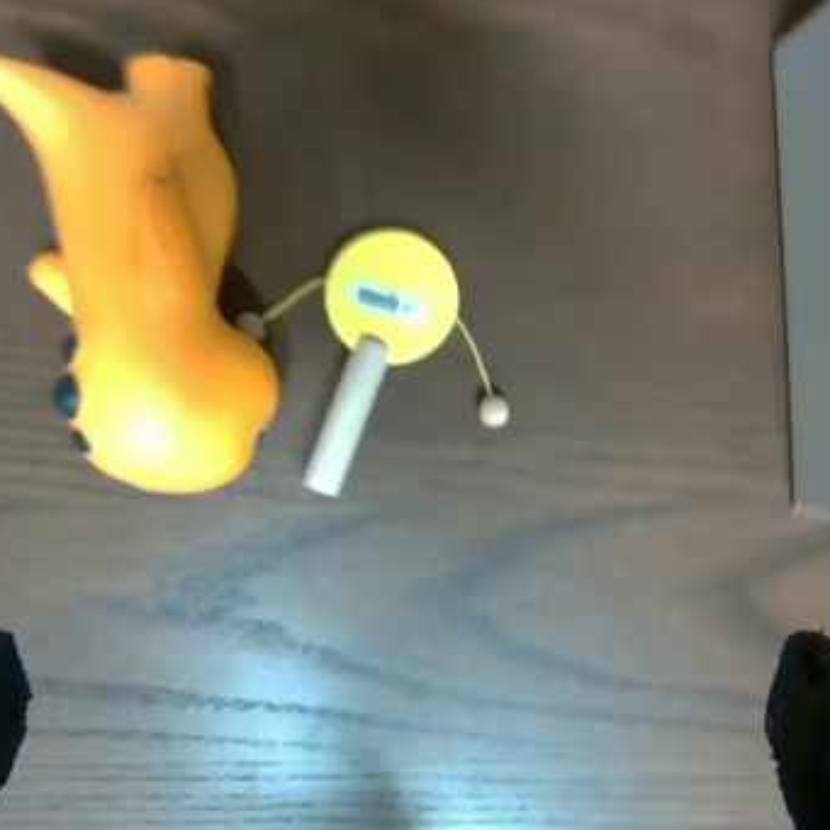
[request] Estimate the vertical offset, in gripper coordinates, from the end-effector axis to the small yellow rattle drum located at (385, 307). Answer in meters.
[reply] It's 0.029 meters down in the gripper's frame.
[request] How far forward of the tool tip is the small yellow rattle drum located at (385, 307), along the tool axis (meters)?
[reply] 0.208 meters along the approach axis.
